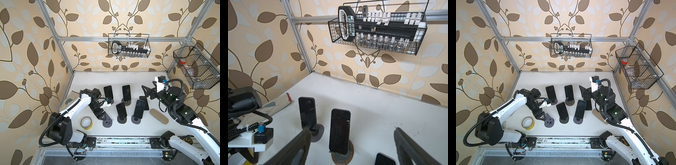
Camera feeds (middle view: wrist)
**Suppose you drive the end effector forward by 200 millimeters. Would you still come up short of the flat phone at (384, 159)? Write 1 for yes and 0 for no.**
0

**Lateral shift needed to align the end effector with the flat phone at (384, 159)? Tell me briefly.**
That's 126 millimeters right.

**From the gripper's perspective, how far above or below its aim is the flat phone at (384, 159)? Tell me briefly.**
A correction of 321 millimeters down.

